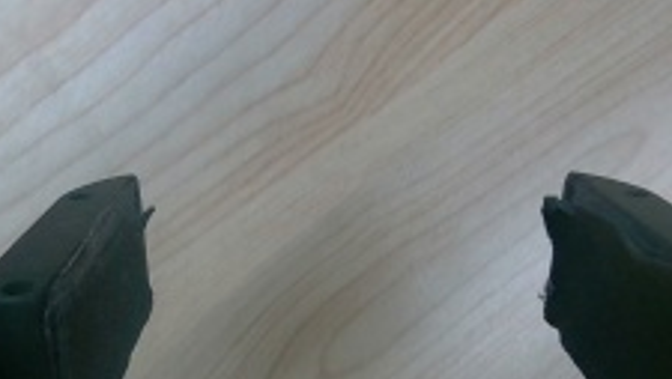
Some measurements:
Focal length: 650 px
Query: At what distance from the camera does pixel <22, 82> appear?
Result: 17 cm.
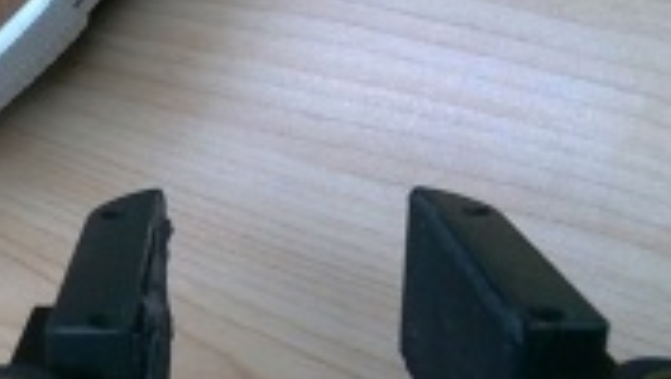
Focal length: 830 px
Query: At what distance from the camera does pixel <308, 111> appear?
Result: 20 cm.
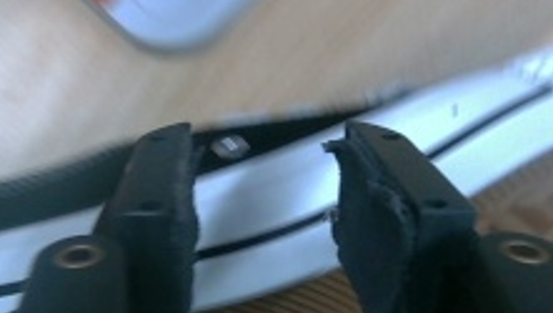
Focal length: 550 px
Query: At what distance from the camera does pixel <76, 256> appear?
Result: 7 cm.
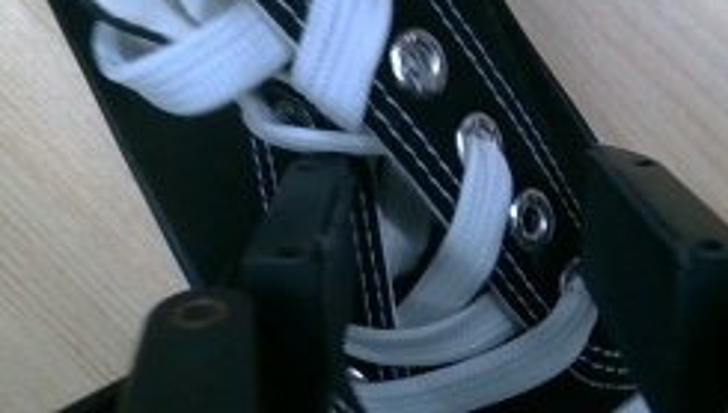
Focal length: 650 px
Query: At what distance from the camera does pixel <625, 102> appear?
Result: 15 cm.
